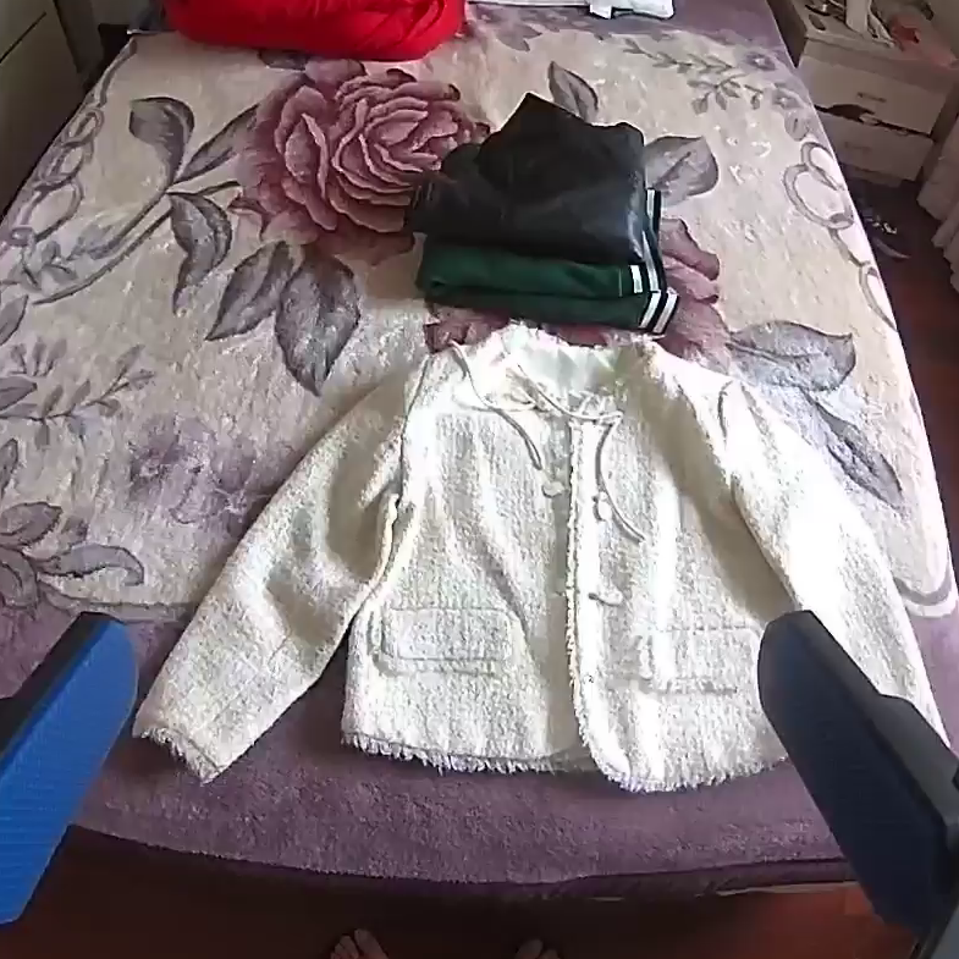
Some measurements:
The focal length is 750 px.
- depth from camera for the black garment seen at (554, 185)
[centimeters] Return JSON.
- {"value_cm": 88.1}
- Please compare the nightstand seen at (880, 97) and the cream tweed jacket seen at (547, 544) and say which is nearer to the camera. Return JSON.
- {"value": "cream tweed jacket"}
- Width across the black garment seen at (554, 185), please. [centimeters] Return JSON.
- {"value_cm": 26.1}
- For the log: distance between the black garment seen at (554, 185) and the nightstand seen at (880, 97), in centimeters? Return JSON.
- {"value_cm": 118.3}
